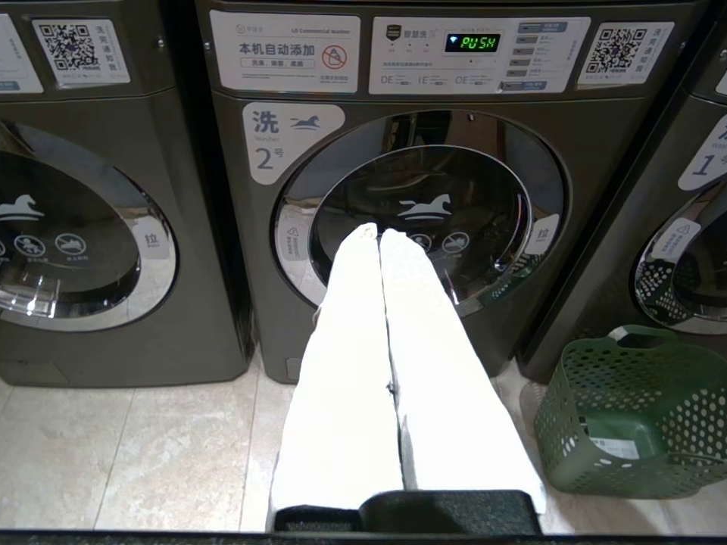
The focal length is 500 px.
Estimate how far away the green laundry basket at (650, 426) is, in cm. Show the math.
Physical size ≈ 41.3 cm
Edge pixels: (621, 328), (671, 497)
Size in pixels = √((671 - 621)² + (497 - 328)²) = 176 px
Depth = focal length · physical size / size in pixels = 500 · 41.3 / 176 = 117.3 cm
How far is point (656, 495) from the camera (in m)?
1.170
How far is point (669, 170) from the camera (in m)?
0.831
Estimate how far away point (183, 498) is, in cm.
120.3
